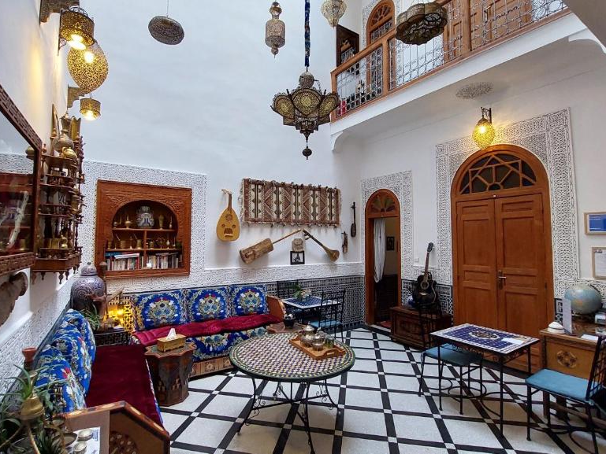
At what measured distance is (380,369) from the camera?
166 inches

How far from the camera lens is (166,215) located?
15.5 feet

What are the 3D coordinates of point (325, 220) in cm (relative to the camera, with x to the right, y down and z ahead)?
(39, -11, 600)

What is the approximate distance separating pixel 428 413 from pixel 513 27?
4693 millimetres

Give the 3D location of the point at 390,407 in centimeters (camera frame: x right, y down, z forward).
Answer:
(85, 176, 325)

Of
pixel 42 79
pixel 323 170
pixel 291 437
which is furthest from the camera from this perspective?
pixel 323 170

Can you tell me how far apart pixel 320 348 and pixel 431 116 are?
4043 mm

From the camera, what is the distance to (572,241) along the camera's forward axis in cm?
383

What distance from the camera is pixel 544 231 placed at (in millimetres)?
4044

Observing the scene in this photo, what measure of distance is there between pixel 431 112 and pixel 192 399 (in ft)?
16.3

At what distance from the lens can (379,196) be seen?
6211 mm

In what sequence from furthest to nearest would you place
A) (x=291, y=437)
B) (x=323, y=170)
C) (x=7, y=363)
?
(x=323, y=170) → (x=291, y=437) → (x=7, y=363)

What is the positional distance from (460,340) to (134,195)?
13.5 feet

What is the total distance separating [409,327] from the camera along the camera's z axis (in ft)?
16.5

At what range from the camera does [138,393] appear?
2371 millimetres

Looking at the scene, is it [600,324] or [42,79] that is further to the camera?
[600,324]

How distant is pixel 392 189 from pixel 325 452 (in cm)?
436

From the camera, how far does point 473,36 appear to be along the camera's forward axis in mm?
4612

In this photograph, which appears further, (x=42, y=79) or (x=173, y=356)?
(x=173, y=356)

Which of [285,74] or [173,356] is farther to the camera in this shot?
[285,74]

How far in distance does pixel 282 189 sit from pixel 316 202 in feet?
2.37

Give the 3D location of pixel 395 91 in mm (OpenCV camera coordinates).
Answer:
(1333, -1970, 4852)

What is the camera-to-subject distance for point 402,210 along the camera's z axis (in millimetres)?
5704
